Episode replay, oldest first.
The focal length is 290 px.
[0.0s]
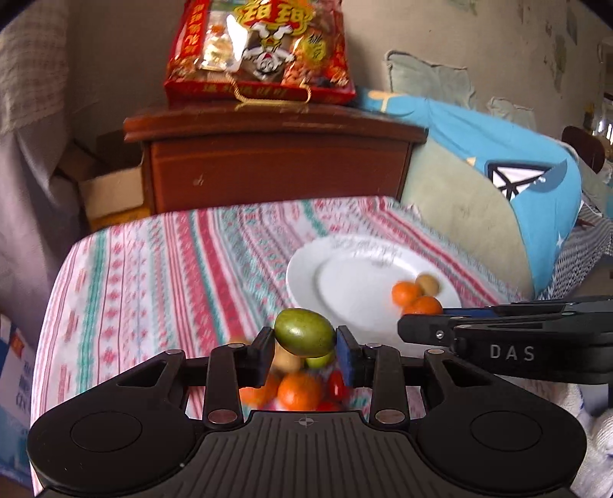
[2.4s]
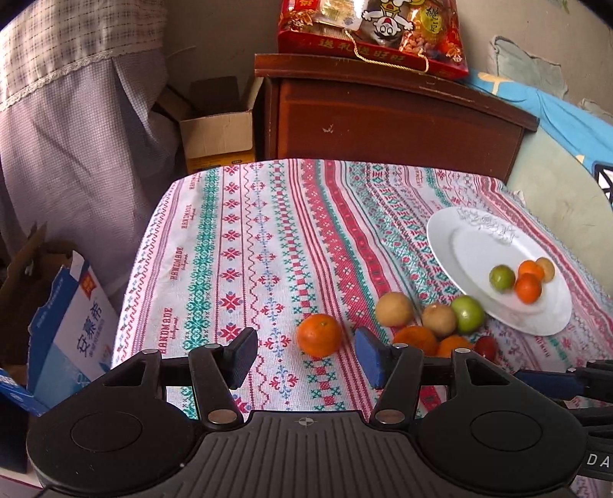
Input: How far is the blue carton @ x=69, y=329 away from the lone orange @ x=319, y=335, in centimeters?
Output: 36.1
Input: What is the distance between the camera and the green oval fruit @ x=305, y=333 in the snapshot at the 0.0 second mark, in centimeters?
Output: 14.4
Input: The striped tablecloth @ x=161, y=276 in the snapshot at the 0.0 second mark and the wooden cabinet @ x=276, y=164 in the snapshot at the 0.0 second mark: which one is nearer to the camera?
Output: striped tablecloth
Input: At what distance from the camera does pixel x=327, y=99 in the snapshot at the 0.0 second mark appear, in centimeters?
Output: 55.0
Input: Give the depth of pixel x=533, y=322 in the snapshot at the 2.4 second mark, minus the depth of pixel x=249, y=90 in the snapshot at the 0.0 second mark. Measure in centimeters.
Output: -28.9
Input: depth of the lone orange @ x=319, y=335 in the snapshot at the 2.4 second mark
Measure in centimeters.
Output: 17.8
